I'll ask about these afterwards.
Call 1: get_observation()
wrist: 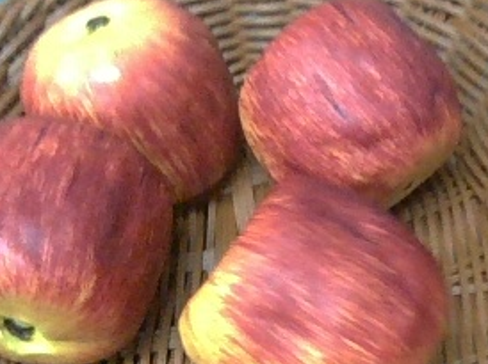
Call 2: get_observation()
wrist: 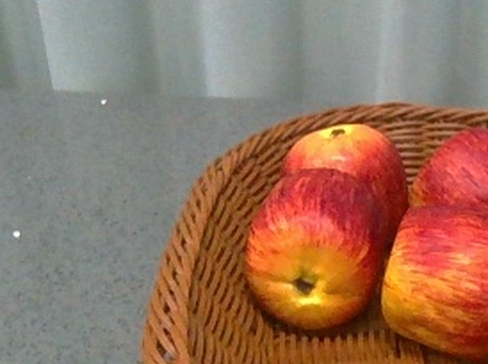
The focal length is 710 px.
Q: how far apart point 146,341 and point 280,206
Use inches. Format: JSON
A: {"result_in": 3.7}
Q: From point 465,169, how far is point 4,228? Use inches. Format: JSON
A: {"result_in": 11.5}
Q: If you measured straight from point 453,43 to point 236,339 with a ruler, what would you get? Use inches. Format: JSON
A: {"result_in": 17.6}
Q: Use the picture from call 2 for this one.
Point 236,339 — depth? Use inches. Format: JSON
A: {"result_in": 12.0}
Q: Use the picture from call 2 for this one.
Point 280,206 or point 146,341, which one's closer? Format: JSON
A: {"result": "point 146,341"}
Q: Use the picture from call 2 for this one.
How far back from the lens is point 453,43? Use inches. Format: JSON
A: {"result_in": 25.6}
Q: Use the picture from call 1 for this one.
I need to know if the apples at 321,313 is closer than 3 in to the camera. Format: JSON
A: {"result": false}
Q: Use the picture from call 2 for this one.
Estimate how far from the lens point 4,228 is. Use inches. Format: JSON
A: {"result_in": 18.8}
